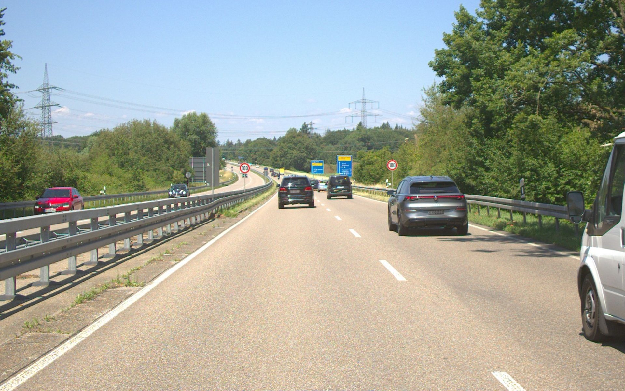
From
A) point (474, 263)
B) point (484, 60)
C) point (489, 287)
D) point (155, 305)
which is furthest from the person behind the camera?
point (484, 60)

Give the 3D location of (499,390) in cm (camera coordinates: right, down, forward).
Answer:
(136, 142, 803)

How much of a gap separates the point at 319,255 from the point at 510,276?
530 cm

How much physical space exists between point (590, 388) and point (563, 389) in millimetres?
201

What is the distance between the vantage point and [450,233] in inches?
1131

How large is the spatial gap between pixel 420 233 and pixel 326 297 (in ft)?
45.2

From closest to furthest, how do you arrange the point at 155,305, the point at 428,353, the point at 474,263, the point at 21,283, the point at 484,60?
the point at 428,353 → the point at 155,305 → the point at 21,283 → the point at 474,263 → the point at 484,60

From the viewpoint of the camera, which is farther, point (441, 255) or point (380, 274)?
point (441, 255)

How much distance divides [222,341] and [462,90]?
45.8 m

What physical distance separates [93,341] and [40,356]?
883mm

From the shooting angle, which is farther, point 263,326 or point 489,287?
point 489,287

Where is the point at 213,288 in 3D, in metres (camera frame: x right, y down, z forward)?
(-1.36, 1.33, 15.52)

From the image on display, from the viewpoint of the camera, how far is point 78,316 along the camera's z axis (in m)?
12.4

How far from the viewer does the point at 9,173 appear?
71525mm

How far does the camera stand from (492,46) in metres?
51.7

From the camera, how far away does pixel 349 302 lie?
45.2ft

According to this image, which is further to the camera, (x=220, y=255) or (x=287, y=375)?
(x=220, y=255)

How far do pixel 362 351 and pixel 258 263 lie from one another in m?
10.1

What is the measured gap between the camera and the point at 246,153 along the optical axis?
77725 mm

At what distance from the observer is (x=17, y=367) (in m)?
9.02

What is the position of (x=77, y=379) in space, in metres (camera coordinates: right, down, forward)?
(-1.76, 1.41, 8.45)

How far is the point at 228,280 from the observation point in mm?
16764

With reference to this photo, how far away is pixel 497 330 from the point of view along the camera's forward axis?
11205mm
